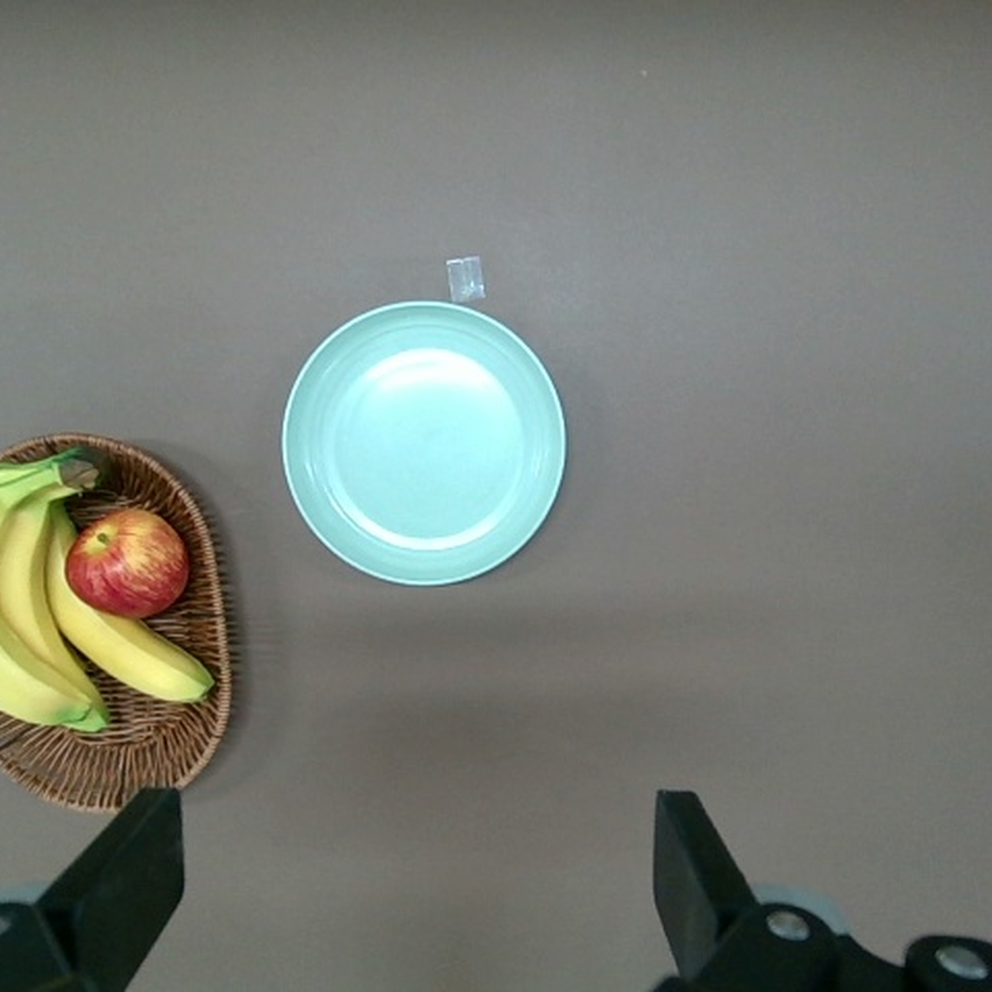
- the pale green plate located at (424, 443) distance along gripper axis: 16.4 inches.
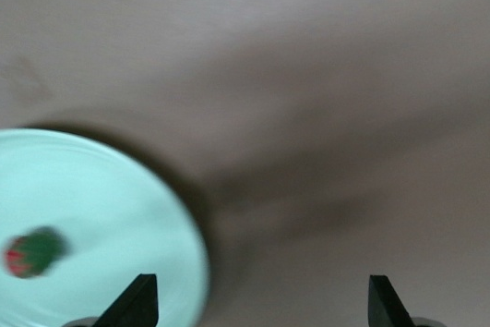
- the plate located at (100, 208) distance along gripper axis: 3.3 inches.
